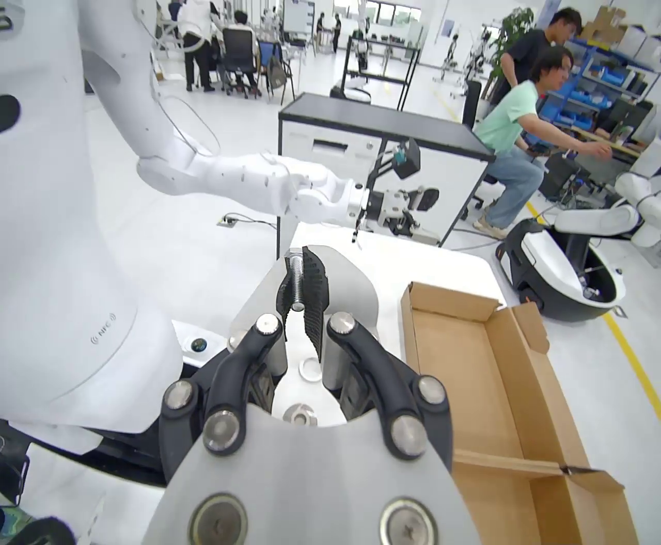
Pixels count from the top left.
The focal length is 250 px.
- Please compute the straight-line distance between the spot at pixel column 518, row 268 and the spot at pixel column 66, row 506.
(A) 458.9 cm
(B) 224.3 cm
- (B)
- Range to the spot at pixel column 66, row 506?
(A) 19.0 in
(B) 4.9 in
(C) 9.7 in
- (A)
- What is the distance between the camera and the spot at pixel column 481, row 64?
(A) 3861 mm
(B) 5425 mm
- (A)
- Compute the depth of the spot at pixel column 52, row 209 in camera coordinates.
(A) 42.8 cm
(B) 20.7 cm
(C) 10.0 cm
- (B)
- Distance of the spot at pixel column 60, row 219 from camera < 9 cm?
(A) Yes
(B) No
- (B)
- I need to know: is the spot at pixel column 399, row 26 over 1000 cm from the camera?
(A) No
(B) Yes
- (A)
